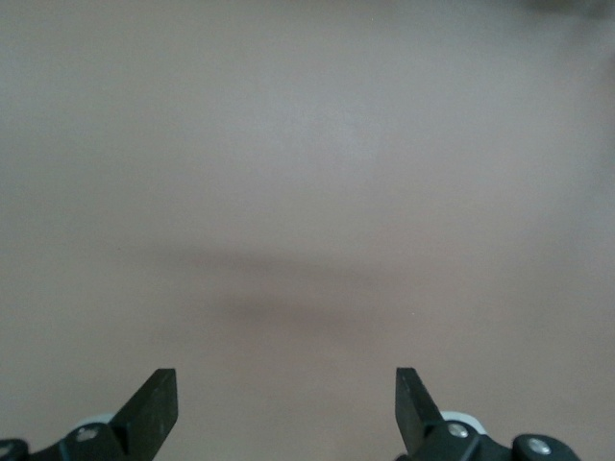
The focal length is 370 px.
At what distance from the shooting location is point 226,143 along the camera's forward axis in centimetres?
54.0

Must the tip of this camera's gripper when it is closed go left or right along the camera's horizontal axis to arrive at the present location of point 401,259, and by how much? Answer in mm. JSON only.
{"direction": "right", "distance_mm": 150}

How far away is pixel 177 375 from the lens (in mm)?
589

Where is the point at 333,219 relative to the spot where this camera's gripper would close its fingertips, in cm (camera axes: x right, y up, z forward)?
(4.6, 8.5, 39.7)

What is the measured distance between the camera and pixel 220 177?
54.7 centimetres

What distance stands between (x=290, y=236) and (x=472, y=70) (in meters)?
0.359

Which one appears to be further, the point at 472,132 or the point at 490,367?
the point at 490,367

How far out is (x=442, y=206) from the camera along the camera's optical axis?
22.20 inches

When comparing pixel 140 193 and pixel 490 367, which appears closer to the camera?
pixel 140 193

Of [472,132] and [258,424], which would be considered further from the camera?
[258,424]

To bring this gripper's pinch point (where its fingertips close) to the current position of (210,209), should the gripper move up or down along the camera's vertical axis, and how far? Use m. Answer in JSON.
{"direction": "up", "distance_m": 0.099}

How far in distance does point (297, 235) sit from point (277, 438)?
34.0 cm

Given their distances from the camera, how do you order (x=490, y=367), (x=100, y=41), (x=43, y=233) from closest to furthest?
(x=100, y=41) → (x=43, y=233) → (x=490, y=367)

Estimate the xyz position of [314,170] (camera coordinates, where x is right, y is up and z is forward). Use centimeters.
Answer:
(0.6, 9.5, 55.0)

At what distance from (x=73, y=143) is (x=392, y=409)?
0.640 m

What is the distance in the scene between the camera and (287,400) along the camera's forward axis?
602 millimetres

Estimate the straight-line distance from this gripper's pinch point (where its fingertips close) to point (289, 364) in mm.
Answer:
453

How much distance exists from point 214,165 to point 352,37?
26.8cm

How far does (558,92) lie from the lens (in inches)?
21.40

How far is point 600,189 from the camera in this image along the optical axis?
0.567 m

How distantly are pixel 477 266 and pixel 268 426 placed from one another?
16.68 inches

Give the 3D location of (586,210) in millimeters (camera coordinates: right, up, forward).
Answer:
(428, 37, 571)

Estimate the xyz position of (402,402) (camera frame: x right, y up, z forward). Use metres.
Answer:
(0.035, -0.064, 0.140)

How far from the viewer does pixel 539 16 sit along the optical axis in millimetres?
527

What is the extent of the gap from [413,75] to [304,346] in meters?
0.440

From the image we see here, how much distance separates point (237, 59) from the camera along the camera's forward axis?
52.4 cm

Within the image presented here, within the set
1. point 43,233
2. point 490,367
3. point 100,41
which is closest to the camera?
point 100,41
